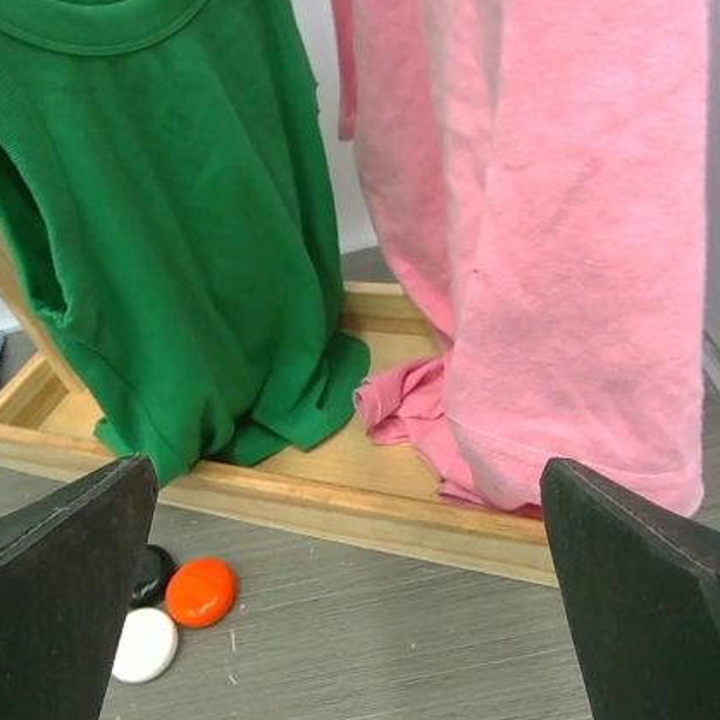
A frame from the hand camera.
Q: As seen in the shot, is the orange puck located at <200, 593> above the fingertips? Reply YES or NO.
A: NO
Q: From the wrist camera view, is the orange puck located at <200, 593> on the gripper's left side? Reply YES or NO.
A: YES
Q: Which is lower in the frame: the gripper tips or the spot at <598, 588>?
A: the spot at <598, 588>
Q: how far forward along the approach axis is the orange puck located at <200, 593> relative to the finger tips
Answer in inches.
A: 4.3
